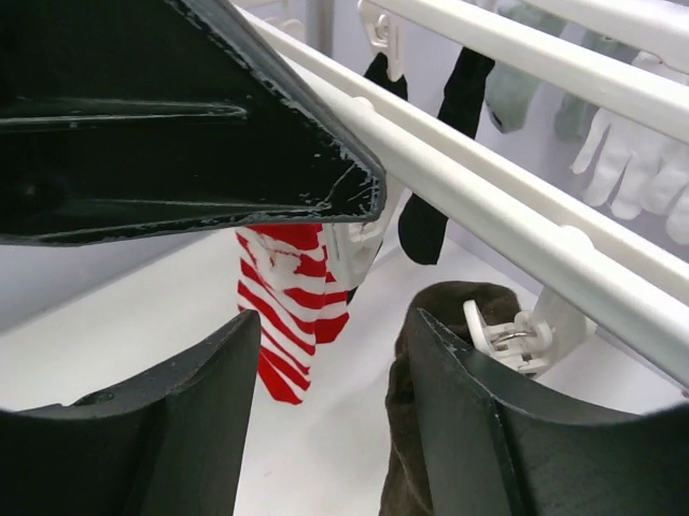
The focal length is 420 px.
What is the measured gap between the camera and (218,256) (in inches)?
25.04

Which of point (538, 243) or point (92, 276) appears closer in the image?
point (538, 243)

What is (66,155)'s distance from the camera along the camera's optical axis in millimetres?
82

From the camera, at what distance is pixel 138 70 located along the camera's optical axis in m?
0.077

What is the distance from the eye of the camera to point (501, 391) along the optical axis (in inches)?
3.13

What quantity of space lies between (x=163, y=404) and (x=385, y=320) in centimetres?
50.4

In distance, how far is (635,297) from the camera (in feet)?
0.280

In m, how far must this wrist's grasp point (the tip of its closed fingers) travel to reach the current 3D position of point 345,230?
0.032

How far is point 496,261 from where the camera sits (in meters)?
0.630

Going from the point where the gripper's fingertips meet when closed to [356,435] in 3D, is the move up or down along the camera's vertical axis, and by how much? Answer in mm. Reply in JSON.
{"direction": "down", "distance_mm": 169}

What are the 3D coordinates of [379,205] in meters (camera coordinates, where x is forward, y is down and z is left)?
(0.098, -0.013, -0.008)

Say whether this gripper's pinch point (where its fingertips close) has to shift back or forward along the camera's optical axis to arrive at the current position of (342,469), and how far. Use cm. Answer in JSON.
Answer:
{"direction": "forward", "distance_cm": 28.1}

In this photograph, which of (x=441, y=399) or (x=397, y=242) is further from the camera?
(x=397, y=242)

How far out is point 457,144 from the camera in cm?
11.2

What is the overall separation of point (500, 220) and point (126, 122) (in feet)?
0.270

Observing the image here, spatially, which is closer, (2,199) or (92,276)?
(2,199)

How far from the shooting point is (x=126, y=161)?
0.084m

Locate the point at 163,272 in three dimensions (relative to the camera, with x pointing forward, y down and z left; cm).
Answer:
(60.9, 1.6, 26.3)

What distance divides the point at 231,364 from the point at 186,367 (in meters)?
0.018

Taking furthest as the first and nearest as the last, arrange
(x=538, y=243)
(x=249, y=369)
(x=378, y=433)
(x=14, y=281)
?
(x=14, y=281)
(x=378, y=433)
(x=249, y=369)
(x=538, y=243)

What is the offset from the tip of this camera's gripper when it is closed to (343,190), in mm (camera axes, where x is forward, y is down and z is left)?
(-55, -36, -4)

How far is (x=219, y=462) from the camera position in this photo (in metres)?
0.098

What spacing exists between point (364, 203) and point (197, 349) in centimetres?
5.4

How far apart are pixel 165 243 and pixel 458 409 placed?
64.4cm

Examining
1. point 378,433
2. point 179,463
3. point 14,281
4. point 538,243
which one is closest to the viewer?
point 179,463

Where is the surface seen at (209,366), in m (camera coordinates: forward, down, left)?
(0.092, 0.023, 0.030)
